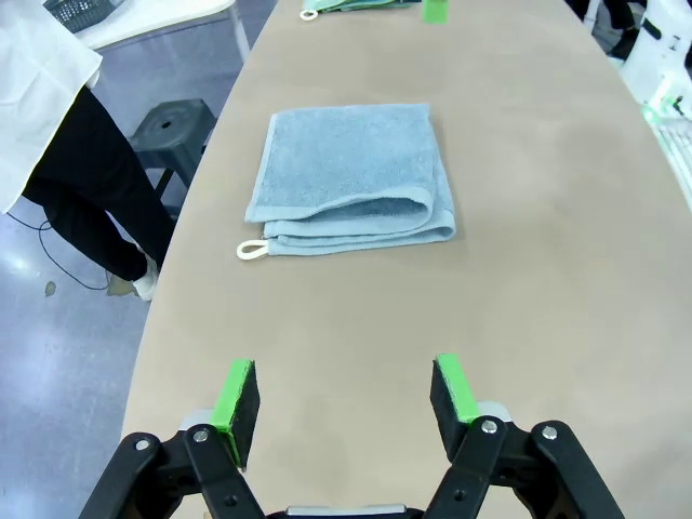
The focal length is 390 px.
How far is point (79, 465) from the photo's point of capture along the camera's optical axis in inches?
42.36

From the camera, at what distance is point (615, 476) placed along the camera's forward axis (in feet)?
0.749

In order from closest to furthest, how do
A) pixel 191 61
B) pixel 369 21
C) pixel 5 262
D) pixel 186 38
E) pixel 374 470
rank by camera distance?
pixel 374 470
pixel 369 21
pixel 5 262
pixel 191 61
pixel 186 38

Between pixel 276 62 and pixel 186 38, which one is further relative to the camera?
pixel 186 38

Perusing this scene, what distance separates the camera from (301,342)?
1.037ft

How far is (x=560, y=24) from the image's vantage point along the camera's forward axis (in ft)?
1.788

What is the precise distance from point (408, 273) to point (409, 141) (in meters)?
0.162

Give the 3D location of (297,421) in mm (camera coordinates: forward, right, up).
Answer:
(285, -37, -119)

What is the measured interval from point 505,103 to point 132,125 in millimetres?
2158

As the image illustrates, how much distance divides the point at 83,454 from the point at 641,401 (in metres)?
1.589

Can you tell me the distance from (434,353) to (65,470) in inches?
60.39

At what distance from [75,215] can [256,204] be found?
0.773 meters

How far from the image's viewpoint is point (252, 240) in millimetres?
368

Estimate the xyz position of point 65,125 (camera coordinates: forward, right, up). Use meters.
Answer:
(0.585, -0.539, 0.270)

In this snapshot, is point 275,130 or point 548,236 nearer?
point 548,236

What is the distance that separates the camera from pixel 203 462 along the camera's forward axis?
0.083 meters

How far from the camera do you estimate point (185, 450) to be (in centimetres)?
9.2

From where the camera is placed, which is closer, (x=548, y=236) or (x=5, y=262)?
(x=548, y=236)

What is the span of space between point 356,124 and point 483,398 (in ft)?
1.049

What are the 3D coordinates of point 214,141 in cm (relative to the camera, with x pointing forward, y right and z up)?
(45.2, -16.2, 15.5)

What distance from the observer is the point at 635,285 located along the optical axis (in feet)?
0.998

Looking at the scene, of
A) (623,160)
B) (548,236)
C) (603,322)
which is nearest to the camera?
(603,322)

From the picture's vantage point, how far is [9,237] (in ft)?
5.469
